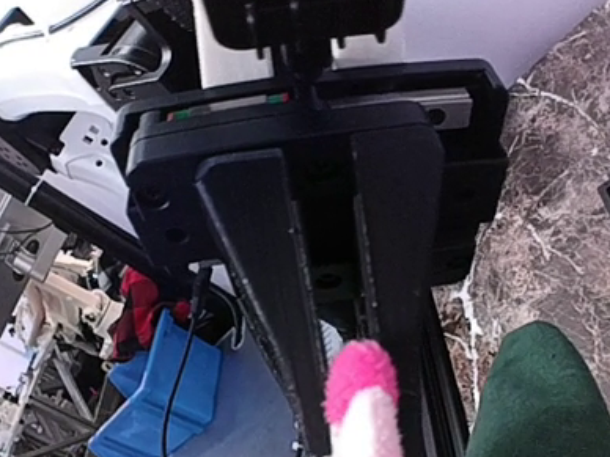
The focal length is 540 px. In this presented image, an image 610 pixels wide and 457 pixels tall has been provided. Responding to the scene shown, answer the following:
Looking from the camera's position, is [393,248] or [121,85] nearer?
[393,248]

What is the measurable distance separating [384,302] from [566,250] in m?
0.33

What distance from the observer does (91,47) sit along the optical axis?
0.25 meters

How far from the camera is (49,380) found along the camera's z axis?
11.319ft

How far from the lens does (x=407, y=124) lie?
0.11m

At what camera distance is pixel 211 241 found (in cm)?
14.4

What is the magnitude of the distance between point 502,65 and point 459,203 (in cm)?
48.5

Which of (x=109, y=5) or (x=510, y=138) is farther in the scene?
(x=510, y=138)

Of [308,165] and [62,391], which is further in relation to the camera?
[62,391]

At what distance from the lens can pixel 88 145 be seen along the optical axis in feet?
1.32

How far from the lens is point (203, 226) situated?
0.452 ft

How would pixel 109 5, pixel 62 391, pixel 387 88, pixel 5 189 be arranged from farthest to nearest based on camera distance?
pixel 62 391
pixel 5 189
pixel 109 5
pixel 387 88

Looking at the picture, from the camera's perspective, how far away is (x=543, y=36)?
53.6cm

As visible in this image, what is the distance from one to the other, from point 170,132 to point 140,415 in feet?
2.12

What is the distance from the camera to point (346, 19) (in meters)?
0.09

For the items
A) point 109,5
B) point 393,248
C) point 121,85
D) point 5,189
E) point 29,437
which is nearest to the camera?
point 393,248

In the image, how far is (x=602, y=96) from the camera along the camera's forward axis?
0.43 metres

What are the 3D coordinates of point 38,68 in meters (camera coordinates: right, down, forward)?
(-0.160, -0.099, 0.290)

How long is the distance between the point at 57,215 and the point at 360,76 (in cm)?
65.7

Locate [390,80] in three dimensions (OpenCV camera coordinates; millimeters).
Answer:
(21, -36, 128)

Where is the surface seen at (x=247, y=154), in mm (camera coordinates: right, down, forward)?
(-12, -16, 114)

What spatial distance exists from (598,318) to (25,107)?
40.7 cm

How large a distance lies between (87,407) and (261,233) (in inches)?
149.26
